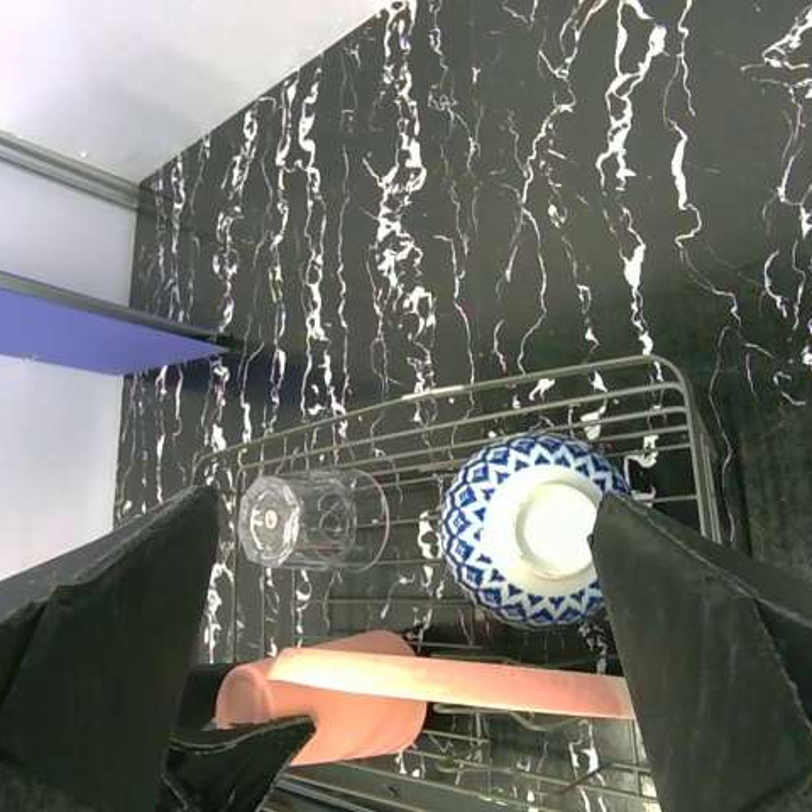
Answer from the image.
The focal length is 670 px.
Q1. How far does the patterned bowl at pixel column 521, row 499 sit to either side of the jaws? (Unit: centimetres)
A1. 6.3 to the right

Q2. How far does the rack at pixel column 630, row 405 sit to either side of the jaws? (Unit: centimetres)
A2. 14.8 to the right

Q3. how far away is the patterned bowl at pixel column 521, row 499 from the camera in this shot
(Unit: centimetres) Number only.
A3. 34.7

